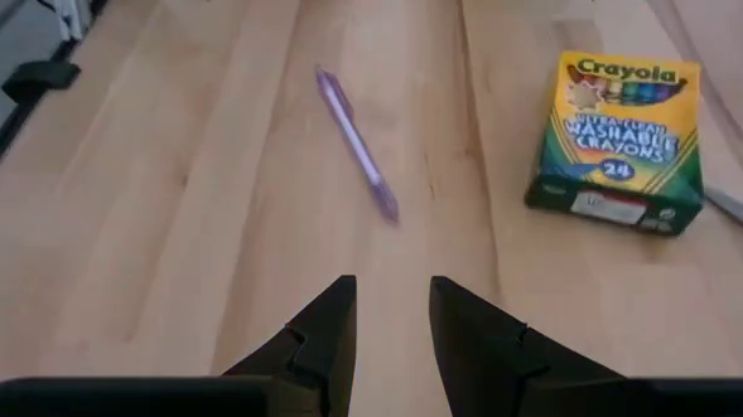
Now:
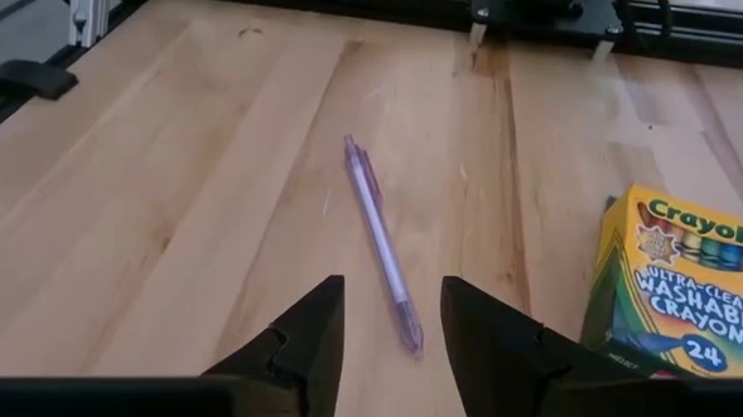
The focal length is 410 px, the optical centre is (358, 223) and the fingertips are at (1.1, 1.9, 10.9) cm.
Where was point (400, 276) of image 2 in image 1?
[374, 166]
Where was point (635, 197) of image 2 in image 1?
[565, 61]
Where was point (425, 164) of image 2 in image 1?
[387, 74]
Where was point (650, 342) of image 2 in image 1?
[573, 170]
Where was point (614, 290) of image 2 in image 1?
[545, 138]
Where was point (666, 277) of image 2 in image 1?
[591, 120]
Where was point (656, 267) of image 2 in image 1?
[583, 114]
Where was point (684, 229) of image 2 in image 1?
[608, 79]
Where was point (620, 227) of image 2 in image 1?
[553, 89]
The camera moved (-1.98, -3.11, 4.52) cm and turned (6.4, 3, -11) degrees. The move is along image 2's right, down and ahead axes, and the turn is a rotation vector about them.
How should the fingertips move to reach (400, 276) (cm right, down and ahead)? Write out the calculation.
Same point in image 1: (374, 166)
Lens distortion: small
Corrected for the turn = (374, 166) rotated by (-6.4, -3, 11) degrees = (359, 214)
Shift in y = 214 - 276 = -62 px
Pixels from centre = 214 - 223 = -9 px
Depth = (focal length * move down - pixels from centre * move ahead) / shift = (410 * (-3.11) - (-9) * 4.52) / (-62) = (-1275.1 - (-40.68)) / (-62) = -1234.42 / (-62) = 19.9 cm
Right of the camera = (x - centre x) * depth / focal length = (400 - 358) * 19.9 / 410 = 2.0 cm
Down from the camera = (y - centre y) * depth / focal length = (276 - 223) * 19.9 / 410 = 2.6 cm
Offset = (right, down, depth) - fingertips = (2.0, 2.6, 19.9) - (1.1, 1.9, 10.9) = (0.9, 0.7, 9.0) cm
Is that point where the fingertips would close? no
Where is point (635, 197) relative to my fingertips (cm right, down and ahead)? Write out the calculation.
Same point in image 1: (565, 61)
Lens distortion: small
Corrected for the turn = (565, 61) rotated by (-6.4, -3, 11) degrees = (554, 152)
Shift in x = 554 - 635 = -81 px
Pixels from centre = 554 - 358 = 196 px
Depth = (focal length * move right - pixels from centre * move ahead) / shift = (410 * (-1.98) - 196 * 4.52) / (-81) = (-811.8 - 885.92) / (-81) = -1697.72 / (-81) = 21.0 cm
Right of the camera = (x - centre x) * depth / focal length = (635 - 358) * 21.0 / 410 = 14.2 cm
Down from the camera = (y - centre y) * depth / focal length = (197 - 223) * 21.0 / 410 = -1.3 cm
Offset = (right, down, depth) - fingertips = (14.2, -1.3, 21.0) - (1.1, 1.9, 10.9) = (13.1, -3.2, 10.1) cm
Is that point where the fingertips would close? no
